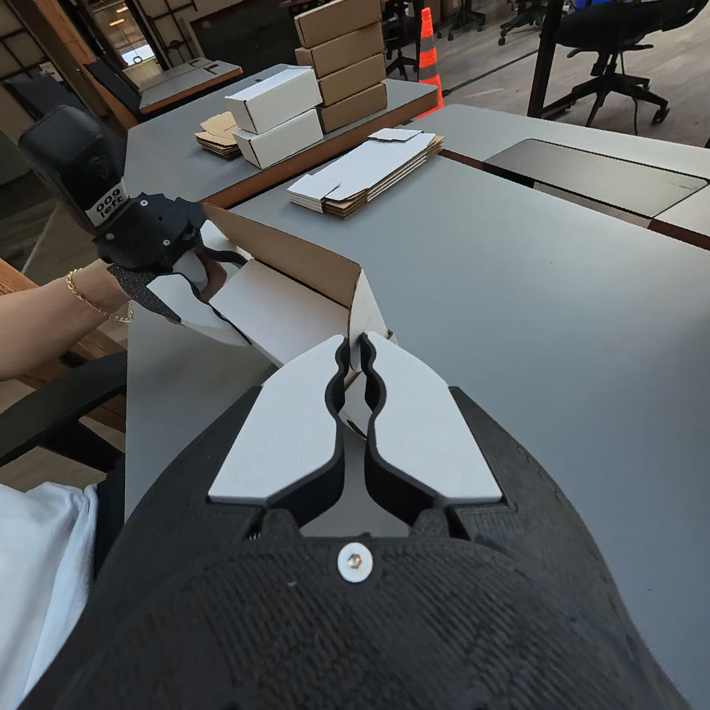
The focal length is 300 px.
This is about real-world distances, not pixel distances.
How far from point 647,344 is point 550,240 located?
156mm

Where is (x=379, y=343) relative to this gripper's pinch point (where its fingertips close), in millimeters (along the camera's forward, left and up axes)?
(-28, -9, -3)

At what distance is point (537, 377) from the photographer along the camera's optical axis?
247mm

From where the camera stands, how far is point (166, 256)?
0.825ft

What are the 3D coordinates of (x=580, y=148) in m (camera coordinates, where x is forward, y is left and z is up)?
(0.436, -0.330, 0.302)

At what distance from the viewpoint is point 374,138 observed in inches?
22.86

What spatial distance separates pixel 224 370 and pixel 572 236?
0.418m

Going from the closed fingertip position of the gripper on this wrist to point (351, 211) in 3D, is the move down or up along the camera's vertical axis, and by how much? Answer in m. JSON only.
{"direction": "up", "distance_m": 0.219}

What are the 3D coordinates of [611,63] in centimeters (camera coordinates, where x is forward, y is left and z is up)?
(169.6, -146.2, 165.8)

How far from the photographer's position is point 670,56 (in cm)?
217.3

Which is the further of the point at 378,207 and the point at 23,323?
the point at 378,207

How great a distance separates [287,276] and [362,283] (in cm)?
9.5

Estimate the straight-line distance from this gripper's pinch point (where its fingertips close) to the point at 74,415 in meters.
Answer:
0.467

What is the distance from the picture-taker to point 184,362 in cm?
35.9

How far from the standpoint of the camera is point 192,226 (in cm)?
26.3

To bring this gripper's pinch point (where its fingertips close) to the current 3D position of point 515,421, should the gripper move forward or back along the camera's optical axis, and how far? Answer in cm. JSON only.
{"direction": "forward", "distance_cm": 8.5}

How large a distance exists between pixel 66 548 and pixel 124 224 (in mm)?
309

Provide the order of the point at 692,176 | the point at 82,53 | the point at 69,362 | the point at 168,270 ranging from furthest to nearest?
the point at 82,53 > the point at 69,362 > the point at 692,176 > the point at 168,270

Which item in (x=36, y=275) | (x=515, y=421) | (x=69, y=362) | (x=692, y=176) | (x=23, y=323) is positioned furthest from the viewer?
(x=36, y=275)

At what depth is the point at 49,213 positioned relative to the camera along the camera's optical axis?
142.50 inches

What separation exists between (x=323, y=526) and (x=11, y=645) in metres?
0.247

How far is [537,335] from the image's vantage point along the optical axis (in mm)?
270

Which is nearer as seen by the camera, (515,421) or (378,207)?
(515,421)

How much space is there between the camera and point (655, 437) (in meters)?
0.203

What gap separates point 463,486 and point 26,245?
15.456 ft

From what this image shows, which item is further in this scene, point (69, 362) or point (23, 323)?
point (69, 362)

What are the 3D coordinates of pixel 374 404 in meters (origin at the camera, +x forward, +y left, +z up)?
(0.101, -0.007, -0.017)
